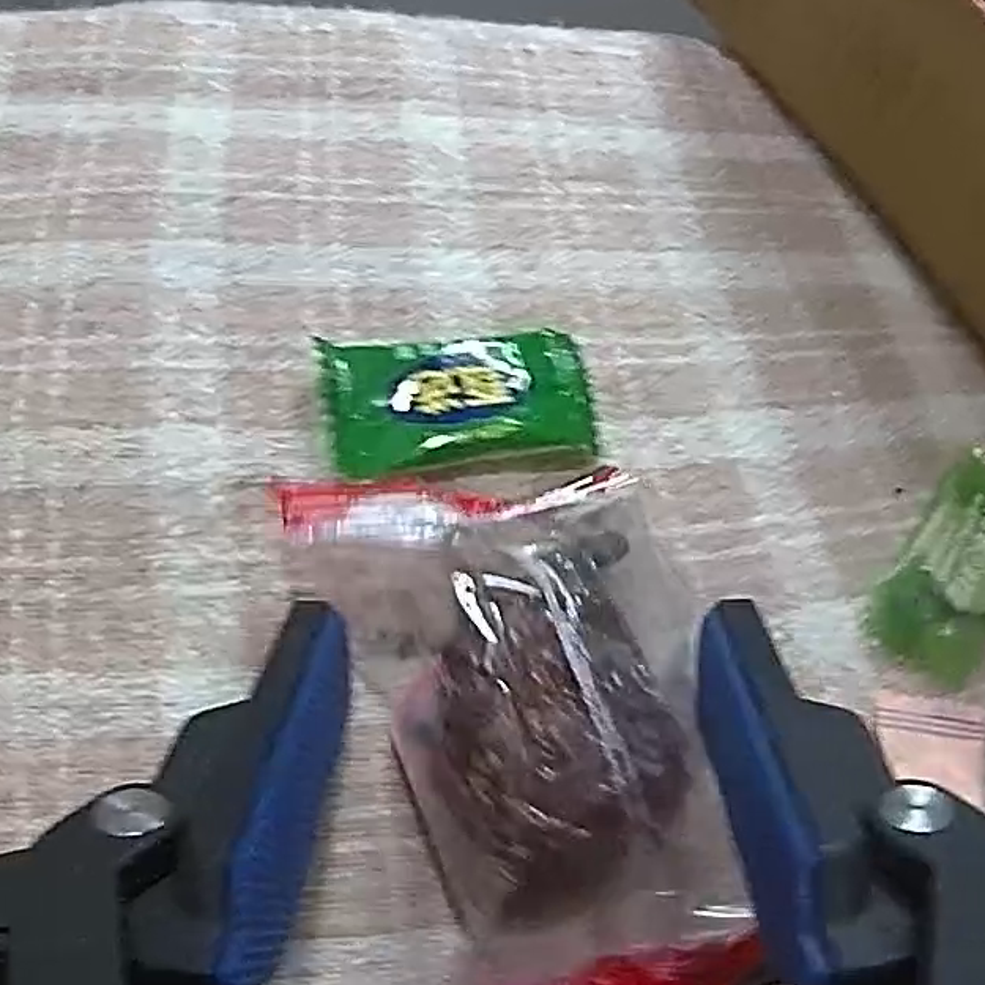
Q1. If a robot asked for the leftmost of the light green packet near <954, 568> and the dark green packet near <454, 402> picked the light green packet near <954, 568>, did it make a mistake?
A1. Yes

Q2. Which direction, left or right, would you tug the light green packet near <954, 568> to get it farther from the middle of the image?
A2. Right

